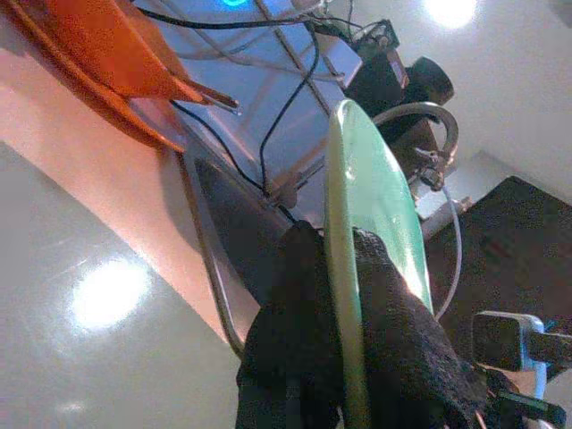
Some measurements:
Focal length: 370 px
**Depth of point (94, 152) from the viewer?
1. 230 millimetres
2. 410 millimetres**
1

**How far back from the lens is point (56, 210)?
1. 239 millimetres
2. 161 millimetres**
2

**Give me the depth of point (420, 390).
1. 32 millimetres
2. 54 millimetres**
2

**Of point (326, 55) and point (221, 359), which sits deeper in the scene?
1. point (326, 55)
2. point (221, 359)**
1

**Please report the distance between the lens and point (322, 273).
1. 68 millimetres
2. 37 millimetres**
1

**Next, the distance between point (322, 273) and point (56, 210).
1. 33 millimetres
2. 69 millimetres
3. 145 millimetres**
3

